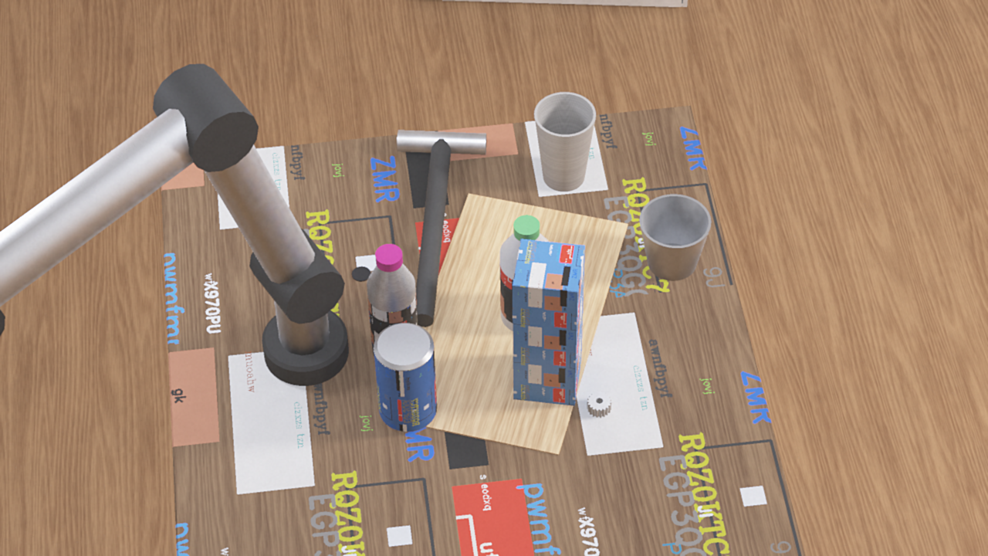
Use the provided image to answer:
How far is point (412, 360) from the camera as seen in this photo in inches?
96.16

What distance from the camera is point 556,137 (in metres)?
2.677

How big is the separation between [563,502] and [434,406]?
7.24 inches

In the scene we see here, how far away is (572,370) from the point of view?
250.0 centimetres

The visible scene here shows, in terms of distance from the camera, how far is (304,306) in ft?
8.113

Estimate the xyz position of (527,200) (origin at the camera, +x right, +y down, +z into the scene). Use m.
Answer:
(0.041, -0.095, 2.756)

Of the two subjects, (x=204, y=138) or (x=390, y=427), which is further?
(x=390, y=427)

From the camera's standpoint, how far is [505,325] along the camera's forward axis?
8.614ft

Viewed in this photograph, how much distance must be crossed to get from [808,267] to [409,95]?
792mm

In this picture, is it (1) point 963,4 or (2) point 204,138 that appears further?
(1) point 963,4

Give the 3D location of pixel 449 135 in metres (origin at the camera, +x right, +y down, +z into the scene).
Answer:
(-0.055, -0.177, 2.788)

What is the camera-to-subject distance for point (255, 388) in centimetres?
257.6

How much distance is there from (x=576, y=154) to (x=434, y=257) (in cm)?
21.6

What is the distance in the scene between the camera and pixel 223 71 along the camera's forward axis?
4065 mm

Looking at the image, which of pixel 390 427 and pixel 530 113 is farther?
pixel 530 113

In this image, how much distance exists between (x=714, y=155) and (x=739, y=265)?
0.252m

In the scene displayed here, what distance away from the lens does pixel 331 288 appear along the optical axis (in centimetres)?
247.9
